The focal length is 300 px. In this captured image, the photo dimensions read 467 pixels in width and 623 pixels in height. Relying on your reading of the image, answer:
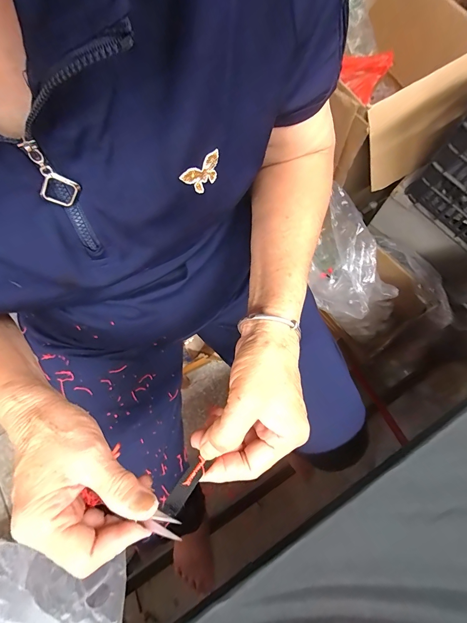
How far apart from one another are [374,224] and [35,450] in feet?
3.202

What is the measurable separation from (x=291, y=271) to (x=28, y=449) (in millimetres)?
232

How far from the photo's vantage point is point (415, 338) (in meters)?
0.864

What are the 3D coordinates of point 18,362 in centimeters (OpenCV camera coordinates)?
(-18.6, 4.4, 25.9)

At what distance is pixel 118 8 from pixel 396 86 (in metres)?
1.108

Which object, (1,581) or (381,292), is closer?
(1,581)

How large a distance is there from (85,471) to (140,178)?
0.196m

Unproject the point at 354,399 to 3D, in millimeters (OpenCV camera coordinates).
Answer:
(162, 118, 398)

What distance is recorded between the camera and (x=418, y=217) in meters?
0.750

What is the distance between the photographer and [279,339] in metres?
0.222

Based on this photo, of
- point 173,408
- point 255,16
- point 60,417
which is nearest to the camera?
point 255,16

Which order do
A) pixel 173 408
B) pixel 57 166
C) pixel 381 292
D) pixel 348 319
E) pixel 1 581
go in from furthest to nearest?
pixel 348 319 > pixel 381 292 > pixel 173 408 > pixel 1 581 > pixel 57 166

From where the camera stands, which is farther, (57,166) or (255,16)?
(57,166)

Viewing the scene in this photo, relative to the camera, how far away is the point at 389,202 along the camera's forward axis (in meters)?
0.809

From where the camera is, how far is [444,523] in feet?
0.913

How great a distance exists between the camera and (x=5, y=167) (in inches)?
6.74

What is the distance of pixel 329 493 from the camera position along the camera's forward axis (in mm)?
919

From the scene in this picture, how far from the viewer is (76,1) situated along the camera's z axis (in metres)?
0.113

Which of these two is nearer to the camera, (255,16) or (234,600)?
(255,16)

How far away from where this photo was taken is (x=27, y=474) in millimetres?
194

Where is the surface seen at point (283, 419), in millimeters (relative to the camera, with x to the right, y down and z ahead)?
(36, 77, 213)

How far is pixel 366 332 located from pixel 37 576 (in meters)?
0.777

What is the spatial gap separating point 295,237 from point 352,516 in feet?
0.866
